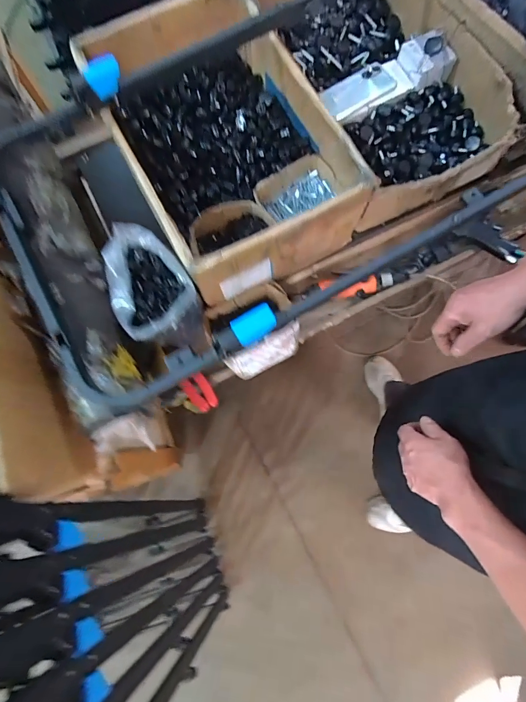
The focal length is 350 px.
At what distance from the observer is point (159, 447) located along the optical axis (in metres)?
1.17

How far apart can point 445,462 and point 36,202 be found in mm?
717

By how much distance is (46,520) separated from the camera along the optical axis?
456 millimetres

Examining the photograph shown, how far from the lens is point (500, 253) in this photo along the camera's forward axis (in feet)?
2.29

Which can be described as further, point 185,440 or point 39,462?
point 185,440

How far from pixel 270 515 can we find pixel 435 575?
588 mm

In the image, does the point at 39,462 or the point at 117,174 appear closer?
the point at 39,462

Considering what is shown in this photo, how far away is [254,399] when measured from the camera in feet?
4.20

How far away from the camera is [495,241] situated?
72.8cm

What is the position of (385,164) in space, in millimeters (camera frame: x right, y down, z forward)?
(254, -385, 731)

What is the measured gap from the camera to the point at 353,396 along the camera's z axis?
4.453 ft

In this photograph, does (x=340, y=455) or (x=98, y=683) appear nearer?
(x=98, y=683)

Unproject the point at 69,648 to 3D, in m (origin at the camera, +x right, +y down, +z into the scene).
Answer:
(-0.233, 0.359, 0.427)

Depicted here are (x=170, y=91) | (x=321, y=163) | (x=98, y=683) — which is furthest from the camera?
(x=170, y=91)

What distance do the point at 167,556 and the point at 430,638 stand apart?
3.389ft

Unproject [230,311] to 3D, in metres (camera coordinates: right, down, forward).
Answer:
(-0.065, -0.078, 0.704)

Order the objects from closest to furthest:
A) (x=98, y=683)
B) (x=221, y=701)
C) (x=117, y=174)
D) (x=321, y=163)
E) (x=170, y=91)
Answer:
(x=98, y=683) → (x=321, y=163) → (x=170, y=91) → (x=117, y=174) → (x=221, y=701)

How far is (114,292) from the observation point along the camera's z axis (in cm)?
57.5

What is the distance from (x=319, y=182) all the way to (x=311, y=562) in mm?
1234

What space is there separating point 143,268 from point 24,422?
0.29m

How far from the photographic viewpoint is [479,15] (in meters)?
0.66

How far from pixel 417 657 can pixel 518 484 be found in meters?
1.20

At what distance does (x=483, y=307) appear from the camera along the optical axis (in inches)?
18.73
